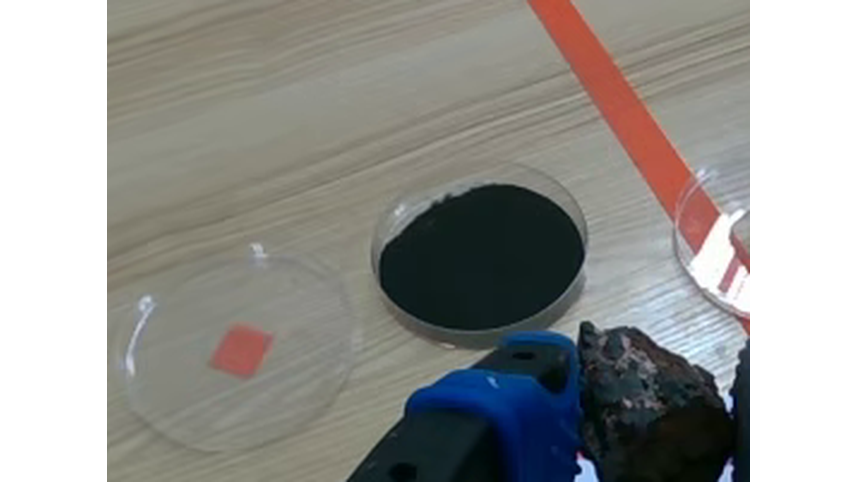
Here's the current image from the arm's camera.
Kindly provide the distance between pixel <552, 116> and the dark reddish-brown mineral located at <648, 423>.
32.7 centimeters.
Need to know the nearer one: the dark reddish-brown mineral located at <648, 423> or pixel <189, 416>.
The dark reddish-brown mineral located at <648, 423>.
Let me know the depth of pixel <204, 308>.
40.4 centimeters.
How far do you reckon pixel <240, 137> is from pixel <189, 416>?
14.7 centimeters.
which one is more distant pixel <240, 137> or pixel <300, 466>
Pixel <240, 137>.
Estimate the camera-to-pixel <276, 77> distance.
48.7 centimeters.
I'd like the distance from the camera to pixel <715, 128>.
42.7 centimeters.
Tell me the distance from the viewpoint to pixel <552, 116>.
44.6 centimeters.
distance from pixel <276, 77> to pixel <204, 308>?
13.6 centimeters.
